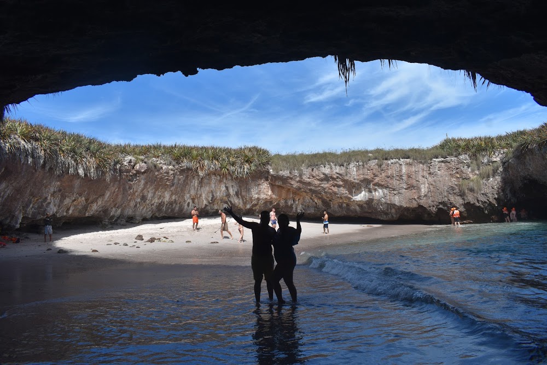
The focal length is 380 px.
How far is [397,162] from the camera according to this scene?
23375mm

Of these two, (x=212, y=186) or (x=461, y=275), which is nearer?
(x=461, y=275)

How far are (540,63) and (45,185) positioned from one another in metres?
17.0

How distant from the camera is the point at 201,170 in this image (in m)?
21.8

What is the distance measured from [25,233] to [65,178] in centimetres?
274

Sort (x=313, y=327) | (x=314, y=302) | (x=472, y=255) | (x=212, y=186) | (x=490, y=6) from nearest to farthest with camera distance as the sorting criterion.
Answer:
(x=490, y=6) < (x=313, y=327) < (x=314, y=302) < (x=472, y=255) < (x=212, y=186)

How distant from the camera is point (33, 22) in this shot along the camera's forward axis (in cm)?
379

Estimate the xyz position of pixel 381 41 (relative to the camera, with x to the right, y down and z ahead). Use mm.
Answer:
(1405, -1828, 4934)

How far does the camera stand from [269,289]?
240 inches

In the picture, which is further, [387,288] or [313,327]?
[387,288]

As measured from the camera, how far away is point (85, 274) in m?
9.01

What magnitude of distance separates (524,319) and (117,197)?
18124 mm

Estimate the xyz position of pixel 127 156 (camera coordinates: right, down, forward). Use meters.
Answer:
(-7.58, -1.33, 19.64)

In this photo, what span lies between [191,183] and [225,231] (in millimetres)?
3923

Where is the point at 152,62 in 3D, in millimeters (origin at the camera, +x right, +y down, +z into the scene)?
(-1700, -1696, 5348)

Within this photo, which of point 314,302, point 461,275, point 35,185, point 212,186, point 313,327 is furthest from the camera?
point 212,186

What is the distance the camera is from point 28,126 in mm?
15070

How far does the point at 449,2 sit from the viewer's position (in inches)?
155

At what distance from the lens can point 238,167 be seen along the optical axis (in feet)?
74.8

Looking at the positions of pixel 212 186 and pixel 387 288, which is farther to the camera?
pixel 212 186

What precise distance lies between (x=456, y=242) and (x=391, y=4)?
12119mm

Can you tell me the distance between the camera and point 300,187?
23812 millimetres

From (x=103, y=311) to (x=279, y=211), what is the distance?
64.8 ft
